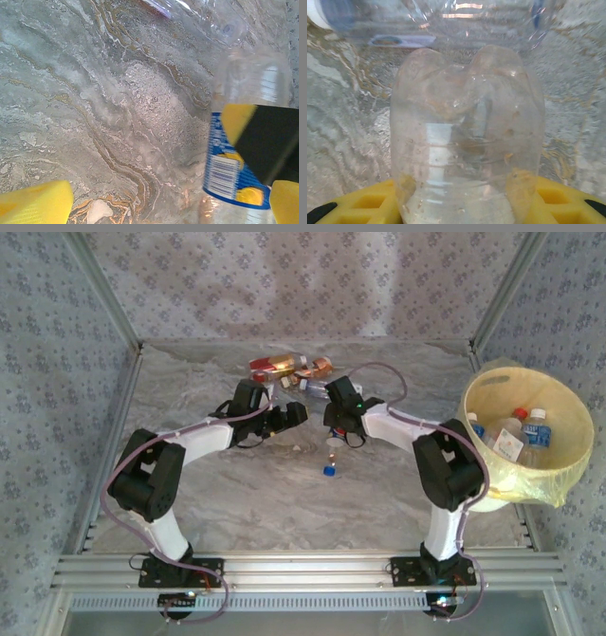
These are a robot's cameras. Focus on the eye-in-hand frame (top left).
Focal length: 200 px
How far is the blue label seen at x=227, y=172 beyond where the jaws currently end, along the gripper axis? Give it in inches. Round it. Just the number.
3
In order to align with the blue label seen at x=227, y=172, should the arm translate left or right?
right
